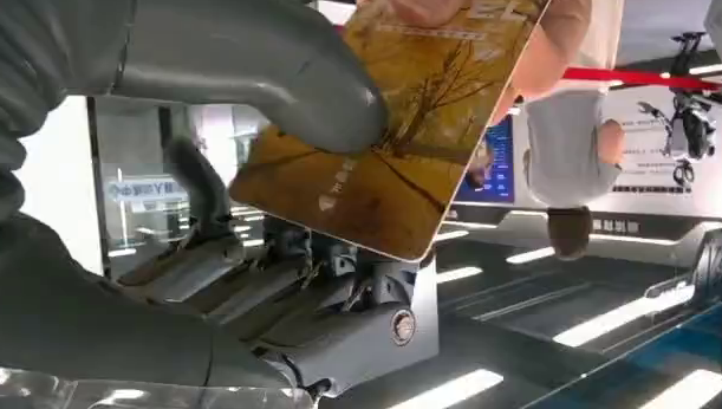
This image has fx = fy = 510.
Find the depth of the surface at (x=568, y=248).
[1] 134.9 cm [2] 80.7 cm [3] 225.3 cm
[3] 225.3 cm
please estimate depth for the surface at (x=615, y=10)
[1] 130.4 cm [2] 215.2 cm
[2] 215.2 cm
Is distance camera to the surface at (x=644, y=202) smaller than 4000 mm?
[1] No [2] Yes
[1] No
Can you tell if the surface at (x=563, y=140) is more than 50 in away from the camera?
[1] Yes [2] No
[1] Yes
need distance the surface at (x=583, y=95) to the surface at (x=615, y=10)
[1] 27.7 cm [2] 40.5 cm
[2] 40.5 cm
